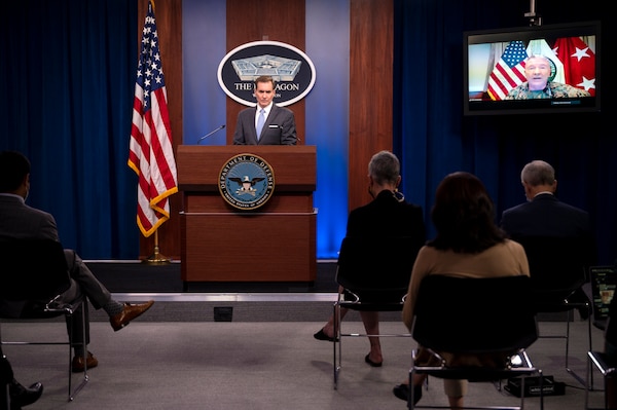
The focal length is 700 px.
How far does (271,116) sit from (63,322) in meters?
2.43

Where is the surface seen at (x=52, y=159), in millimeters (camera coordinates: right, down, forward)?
(-2783, -493, 7605)

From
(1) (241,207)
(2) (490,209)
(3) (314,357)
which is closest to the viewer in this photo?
(2) (490,209)

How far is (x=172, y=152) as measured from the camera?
281 inches

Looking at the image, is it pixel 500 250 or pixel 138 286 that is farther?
pixel 138 286

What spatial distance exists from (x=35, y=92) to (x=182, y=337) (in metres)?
3.97

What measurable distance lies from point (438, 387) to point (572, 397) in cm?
69

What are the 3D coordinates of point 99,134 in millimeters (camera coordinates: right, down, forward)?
(-2268, -769, 7570)

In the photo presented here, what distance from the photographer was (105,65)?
7531 mm

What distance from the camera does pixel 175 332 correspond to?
5074mm

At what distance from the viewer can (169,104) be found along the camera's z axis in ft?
24.9

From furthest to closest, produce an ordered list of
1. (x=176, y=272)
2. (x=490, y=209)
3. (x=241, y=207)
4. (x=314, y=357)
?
(x=176, y=272), (x=241, y=207), (x=314, y=357), (x=490, y=209)

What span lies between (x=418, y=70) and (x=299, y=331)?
3.62m

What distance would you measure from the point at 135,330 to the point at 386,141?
3.66 metres

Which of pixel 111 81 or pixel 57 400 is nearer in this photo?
pixel 57 400

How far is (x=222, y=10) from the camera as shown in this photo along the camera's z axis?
7.65 m

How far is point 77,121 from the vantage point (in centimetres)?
759

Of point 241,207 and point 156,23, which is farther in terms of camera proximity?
point 156,23

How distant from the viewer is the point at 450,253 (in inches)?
97.5

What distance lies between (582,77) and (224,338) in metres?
4.29

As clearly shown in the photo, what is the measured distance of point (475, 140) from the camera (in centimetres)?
749

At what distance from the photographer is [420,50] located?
7.53 m

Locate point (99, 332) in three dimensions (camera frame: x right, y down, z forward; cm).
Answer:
(-152, 92, 507)
